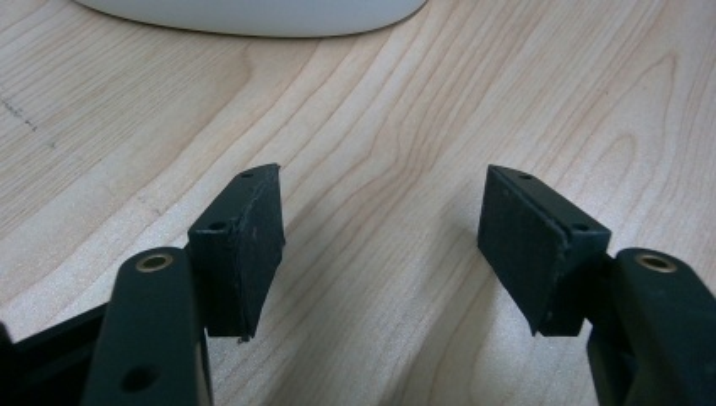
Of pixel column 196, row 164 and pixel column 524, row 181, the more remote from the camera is pixel column 196, row 164.
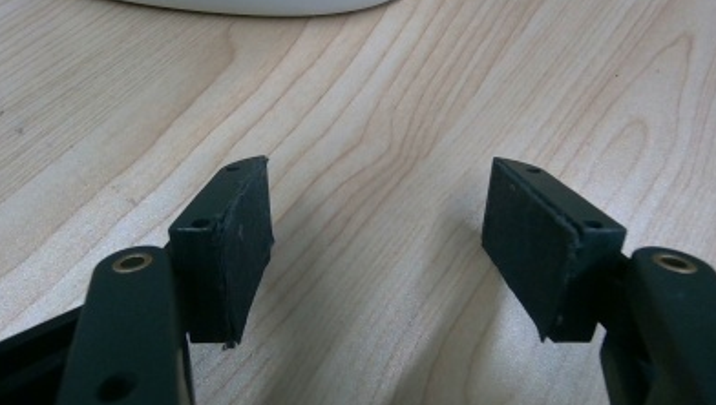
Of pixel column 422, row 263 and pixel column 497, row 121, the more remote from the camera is pixel column 497, row 121.
